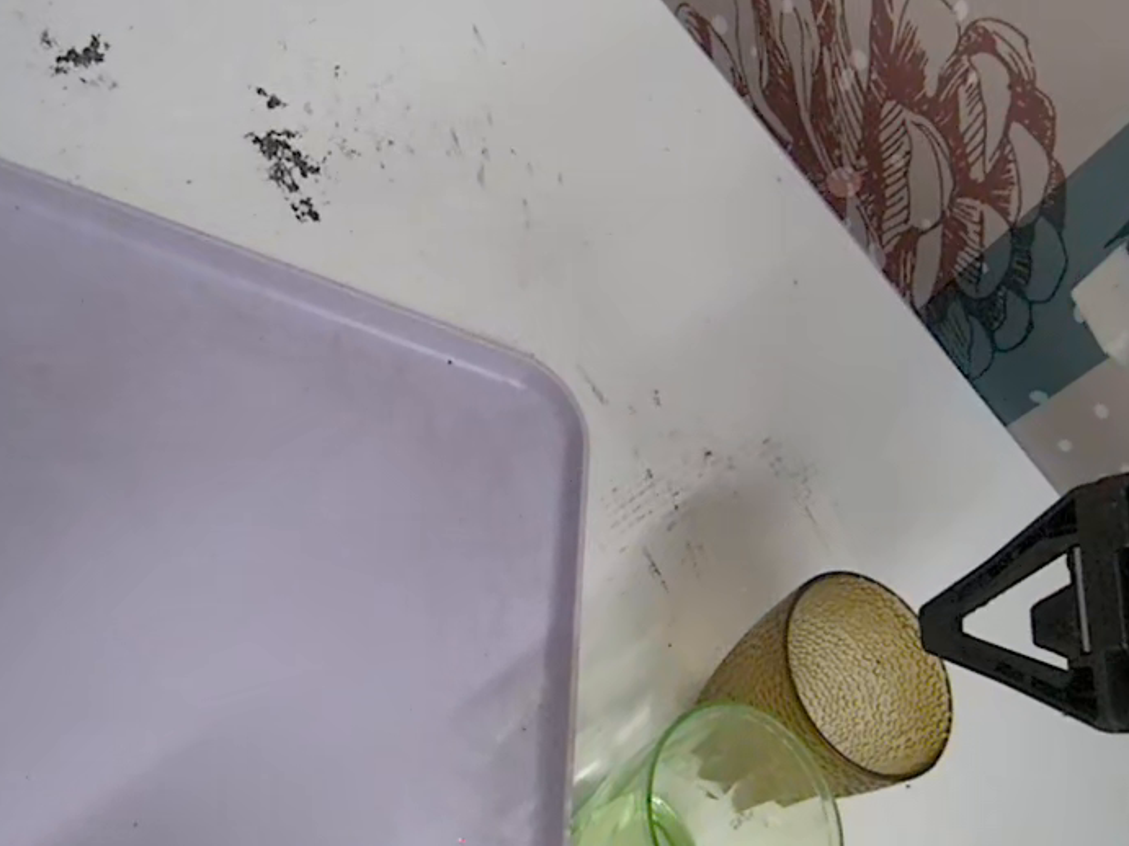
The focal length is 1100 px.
Q1. With x increasing rightward, is the step dx from the dimpled translucent brown tumbler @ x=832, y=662 to the image centre positive?
A1. no

Q2. To centre the dimpled translucent brown tumbler in the photo, should the camera be panned left or right?
A2. right

